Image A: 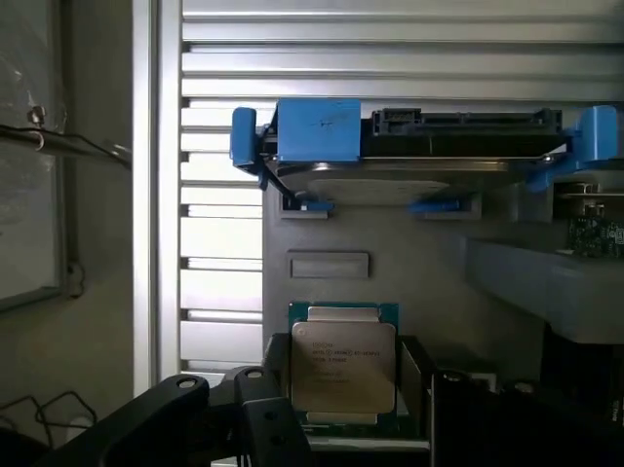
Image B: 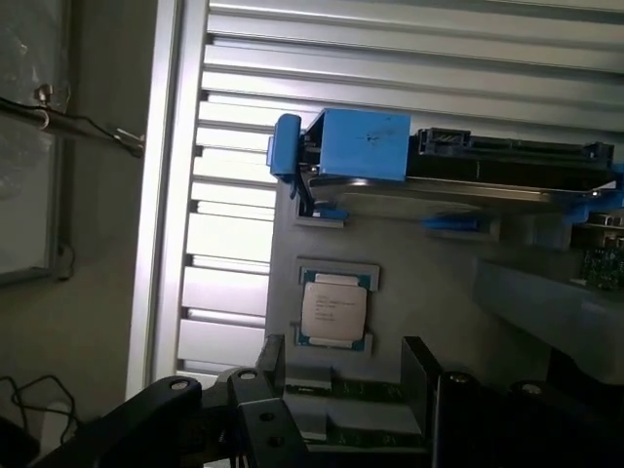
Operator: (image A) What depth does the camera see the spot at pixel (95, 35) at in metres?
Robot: 1.081 metres
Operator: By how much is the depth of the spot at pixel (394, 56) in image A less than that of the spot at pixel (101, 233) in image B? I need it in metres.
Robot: 0.834 metres
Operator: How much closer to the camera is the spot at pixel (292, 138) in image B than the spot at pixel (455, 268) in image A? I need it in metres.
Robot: 0.159 metres
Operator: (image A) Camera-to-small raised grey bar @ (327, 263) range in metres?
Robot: 0.266 metres
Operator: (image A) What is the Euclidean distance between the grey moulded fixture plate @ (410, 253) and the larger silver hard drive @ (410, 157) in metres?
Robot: 0.156 metres
